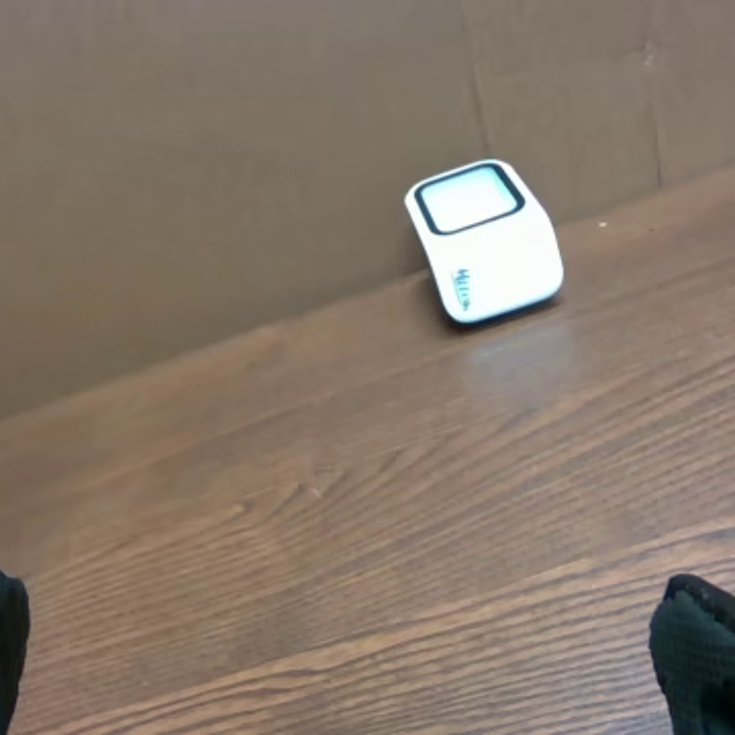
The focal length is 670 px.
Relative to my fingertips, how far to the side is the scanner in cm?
right by 11.0

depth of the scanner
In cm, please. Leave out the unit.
47.3

